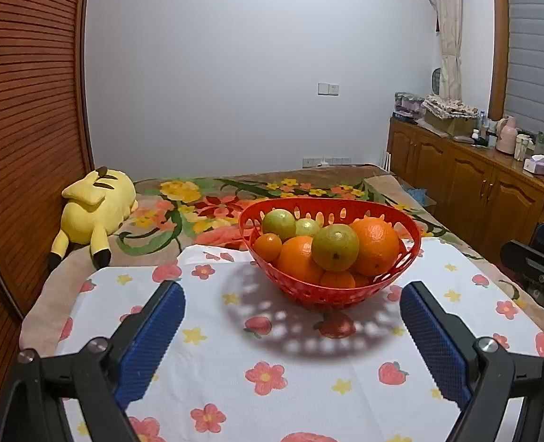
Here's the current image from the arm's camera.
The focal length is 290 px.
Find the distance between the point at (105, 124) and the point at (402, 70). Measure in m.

about 2.42 metres

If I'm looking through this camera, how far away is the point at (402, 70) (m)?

about 2.02 metres

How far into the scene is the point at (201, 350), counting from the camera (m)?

about 0.31 metres

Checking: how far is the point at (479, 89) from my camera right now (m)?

about 1.57 metres

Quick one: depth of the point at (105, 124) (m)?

about 1.85 metres

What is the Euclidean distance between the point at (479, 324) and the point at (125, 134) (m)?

about 2.27 metres

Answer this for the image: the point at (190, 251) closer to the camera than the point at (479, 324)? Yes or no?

no

